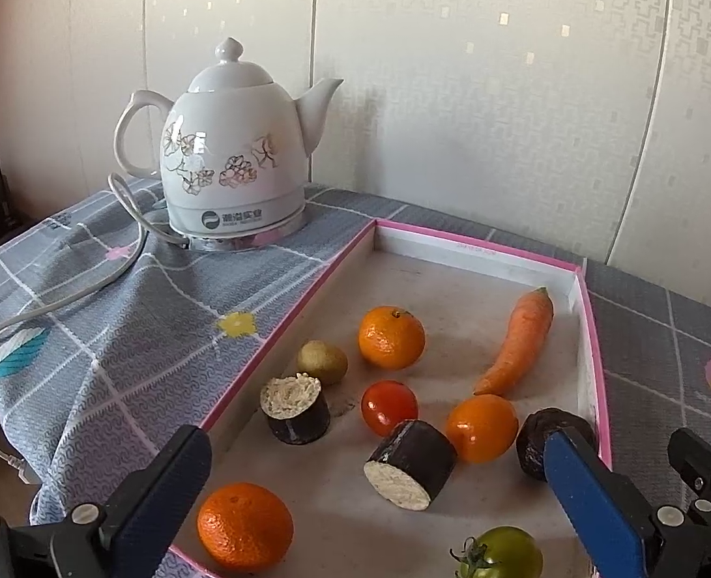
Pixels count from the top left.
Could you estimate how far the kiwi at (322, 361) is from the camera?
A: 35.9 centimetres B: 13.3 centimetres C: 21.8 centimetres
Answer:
C: 21.8 centimetres
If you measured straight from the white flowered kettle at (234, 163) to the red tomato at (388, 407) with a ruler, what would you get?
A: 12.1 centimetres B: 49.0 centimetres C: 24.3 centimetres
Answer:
C: 24.3 centimetres
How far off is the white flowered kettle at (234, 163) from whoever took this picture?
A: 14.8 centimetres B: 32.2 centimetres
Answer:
B: 32.2 centimetres
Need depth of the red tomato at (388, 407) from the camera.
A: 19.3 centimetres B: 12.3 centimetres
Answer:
A: 19.3 centimetres
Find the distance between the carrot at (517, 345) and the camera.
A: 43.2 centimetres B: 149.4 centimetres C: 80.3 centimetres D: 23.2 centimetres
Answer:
D: 23.2 centimetres
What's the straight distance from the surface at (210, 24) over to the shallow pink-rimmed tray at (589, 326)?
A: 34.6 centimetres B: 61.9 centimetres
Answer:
B: 61.9 centimetres
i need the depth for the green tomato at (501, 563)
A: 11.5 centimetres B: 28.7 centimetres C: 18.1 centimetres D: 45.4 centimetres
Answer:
A: 11.5 centimetres
